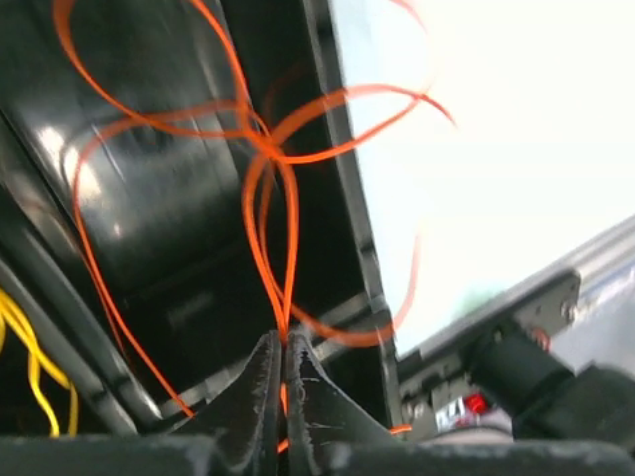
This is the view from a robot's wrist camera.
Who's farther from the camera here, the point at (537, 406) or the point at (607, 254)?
The point at (607, 254).
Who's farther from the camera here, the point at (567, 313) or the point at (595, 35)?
The point at (567, 313).
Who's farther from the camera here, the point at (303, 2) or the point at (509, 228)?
The point at (509, 228).
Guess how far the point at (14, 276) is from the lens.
15.3 centimetres.
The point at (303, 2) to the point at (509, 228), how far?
29.2 centimetres.
